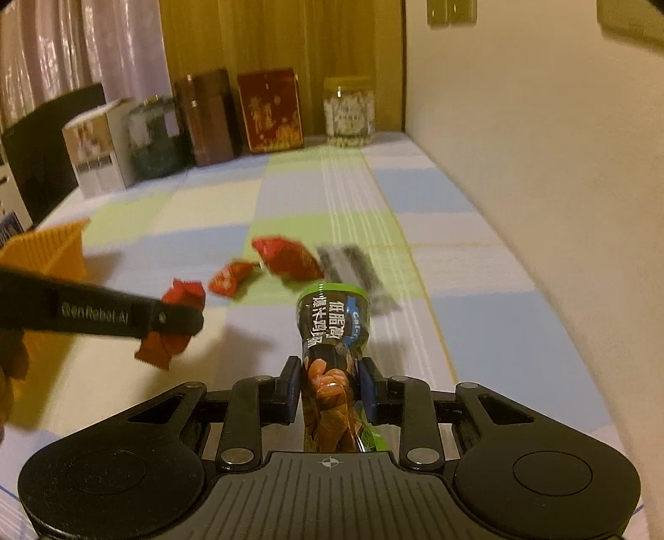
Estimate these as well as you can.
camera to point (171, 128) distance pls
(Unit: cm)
around 53.4 centimetres
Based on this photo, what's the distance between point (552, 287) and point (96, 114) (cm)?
around 77.0 centimetres
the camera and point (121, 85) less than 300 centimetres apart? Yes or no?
yes
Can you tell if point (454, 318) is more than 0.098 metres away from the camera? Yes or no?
yes
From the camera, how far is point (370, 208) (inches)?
around 15.5 inches
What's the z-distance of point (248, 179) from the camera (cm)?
around 50.0 centimetres
